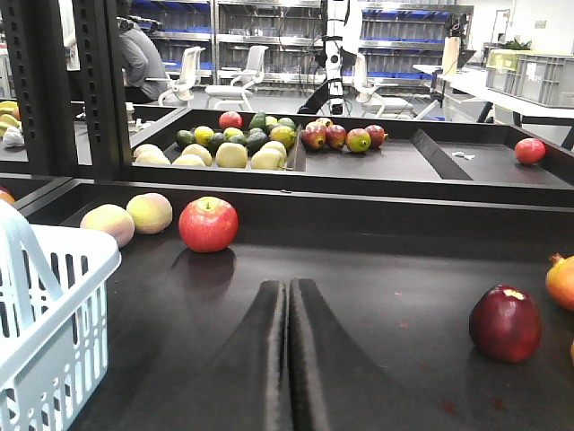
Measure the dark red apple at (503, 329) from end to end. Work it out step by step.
True span ≈ 8.5 cm
Endpoints: (490, 357), (523, 291)
Span in pixels = √((523 - 490)² + (357 - 291)²) = 74 px
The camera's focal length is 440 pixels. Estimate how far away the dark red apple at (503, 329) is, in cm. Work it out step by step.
Depth = focal length × true span / span in pixels = 440 × 8.5 / 74 = 50.5 cm
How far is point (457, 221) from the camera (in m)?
0.833
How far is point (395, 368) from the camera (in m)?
0.509
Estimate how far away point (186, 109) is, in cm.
159.1
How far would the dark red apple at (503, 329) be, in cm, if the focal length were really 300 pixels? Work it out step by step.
Depth = focal length × true span / span in pixels = 300 × 8.5 / 74 = 34.5 cm
